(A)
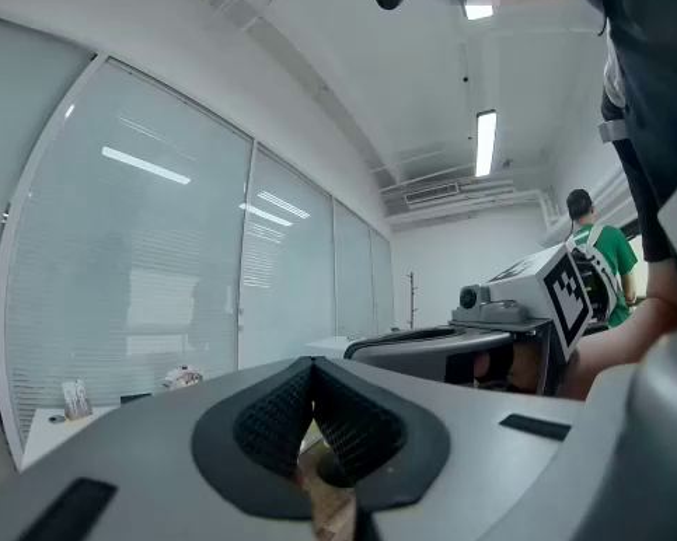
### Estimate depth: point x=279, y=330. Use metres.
1.38 m.

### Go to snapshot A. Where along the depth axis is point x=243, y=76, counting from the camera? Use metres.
1.16 m.

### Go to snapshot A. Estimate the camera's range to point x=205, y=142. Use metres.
0.96 m.

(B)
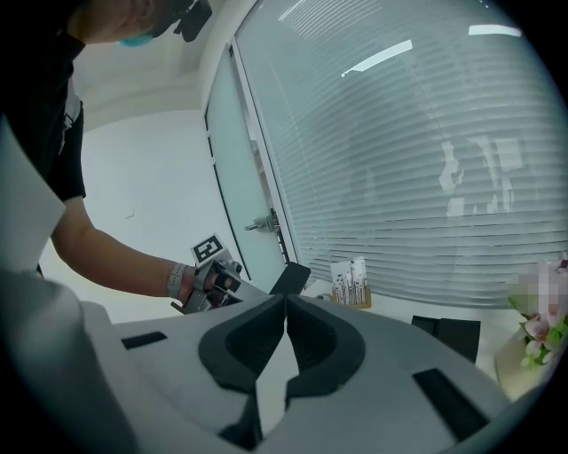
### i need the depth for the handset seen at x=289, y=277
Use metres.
0.23 m.

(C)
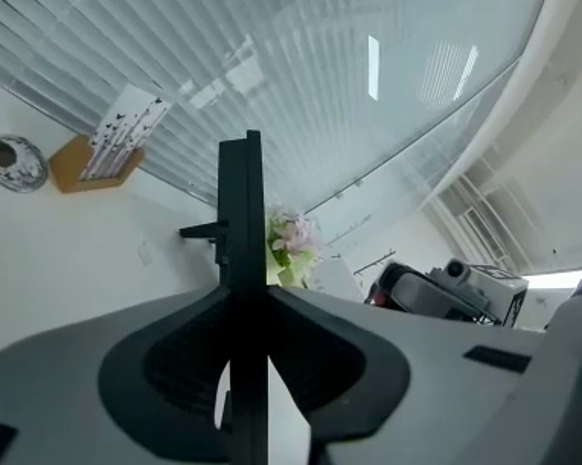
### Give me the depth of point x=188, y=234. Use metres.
0.36 m.

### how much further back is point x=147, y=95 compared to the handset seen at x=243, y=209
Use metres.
0.07 m.

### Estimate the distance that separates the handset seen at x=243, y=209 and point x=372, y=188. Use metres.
1.15 m.

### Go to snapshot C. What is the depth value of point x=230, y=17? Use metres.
0.20 m.

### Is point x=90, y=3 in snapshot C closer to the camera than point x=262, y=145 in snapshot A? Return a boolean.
True

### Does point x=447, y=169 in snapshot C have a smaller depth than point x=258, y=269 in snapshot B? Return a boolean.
False

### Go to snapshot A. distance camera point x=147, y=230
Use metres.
0.71 m.

